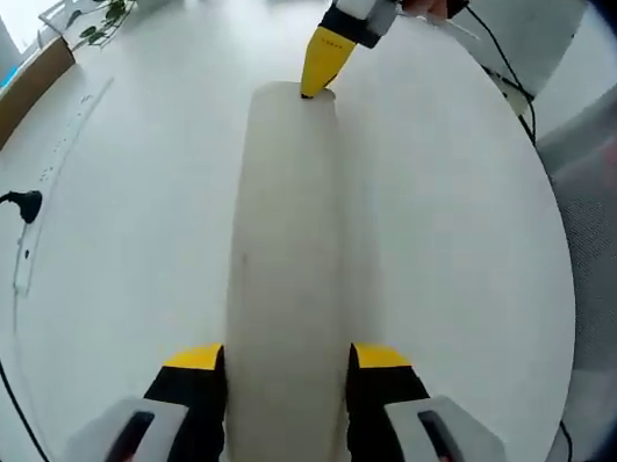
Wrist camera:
Q1. Find a white table and give the pixel.
A1. 130,219

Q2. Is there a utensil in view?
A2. no

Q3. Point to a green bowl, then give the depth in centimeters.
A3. not in frame

